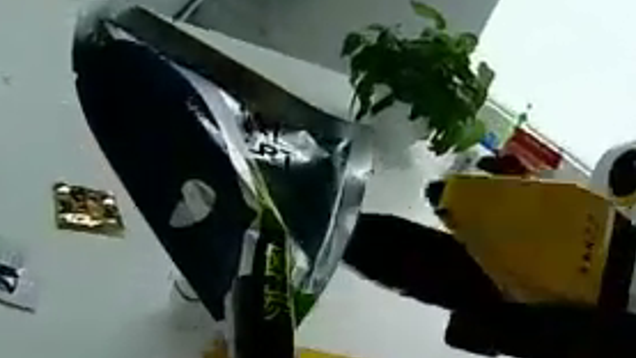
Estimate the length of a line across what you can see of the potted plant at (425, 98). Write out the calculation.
Real size: about 30.5 cm
Endpoints: (397, 29), (447, 150)
Size in the image = sqrt((447 - 397)^2 + (150 - 29)^2) = 131 px
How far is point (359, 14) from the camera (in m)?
2.99
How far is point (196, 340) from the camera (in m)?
0.34
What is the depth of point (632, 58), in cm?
184.1
